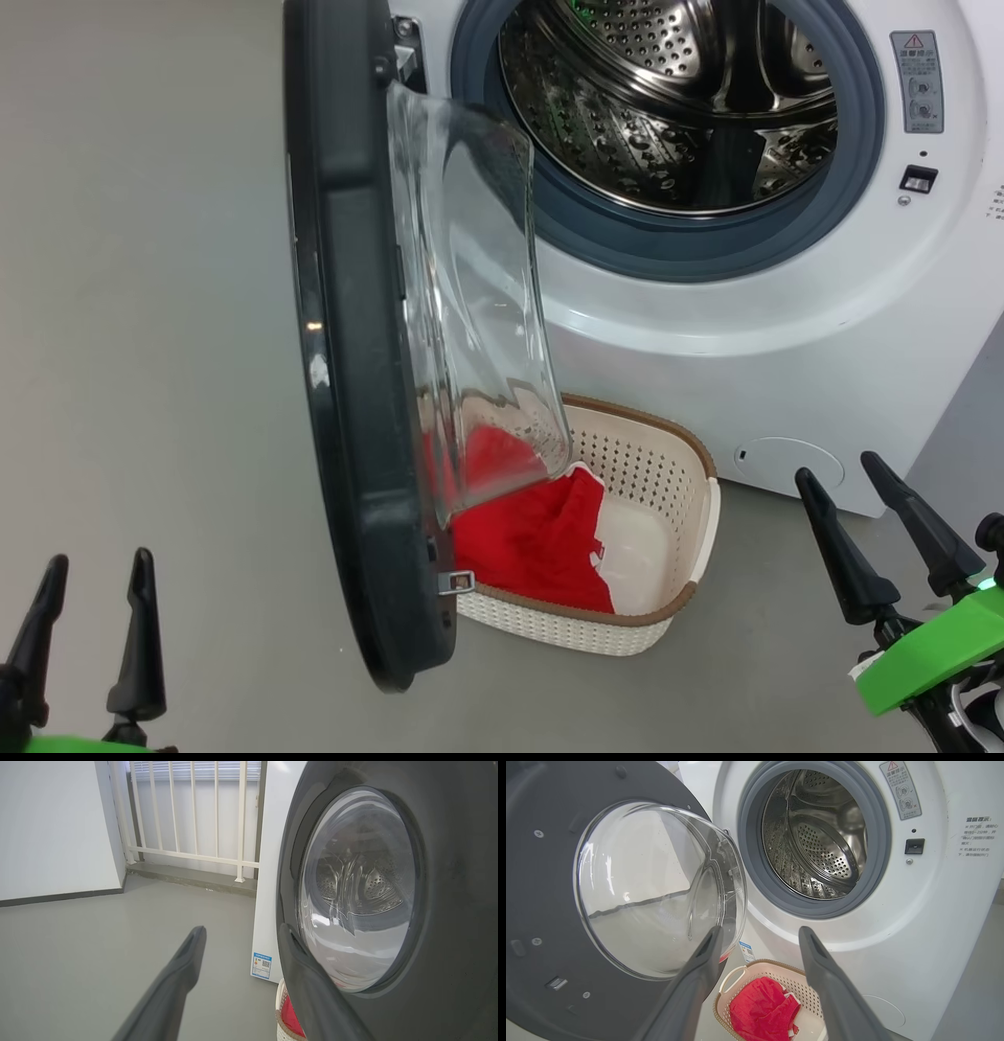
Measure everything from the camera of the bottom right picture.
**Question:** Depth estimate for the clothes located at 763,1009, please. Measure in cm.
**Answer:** 46.2cm

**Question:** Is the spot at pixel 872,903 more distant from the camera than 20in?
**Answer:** no

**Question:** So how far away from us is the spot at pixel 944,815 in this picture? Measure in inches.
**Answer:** 8.3in

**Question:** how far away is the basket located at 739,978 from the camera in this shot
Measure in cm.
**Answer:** 53.5cm

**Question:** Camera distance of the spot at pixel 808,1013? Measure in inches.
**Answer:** 19.9in

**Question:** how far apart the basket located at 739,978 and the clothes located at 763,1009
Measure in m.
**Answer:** 0.107m

